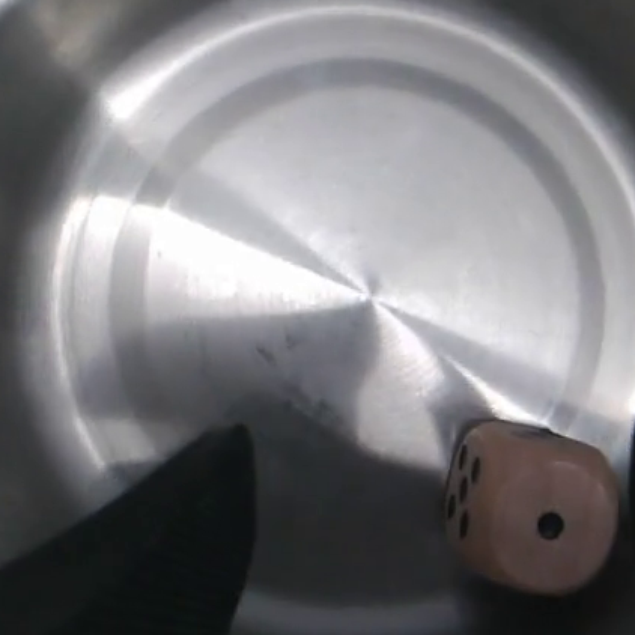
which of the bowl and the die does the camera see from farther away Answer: the bowl
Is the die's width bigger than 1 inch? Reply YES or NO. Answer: YES
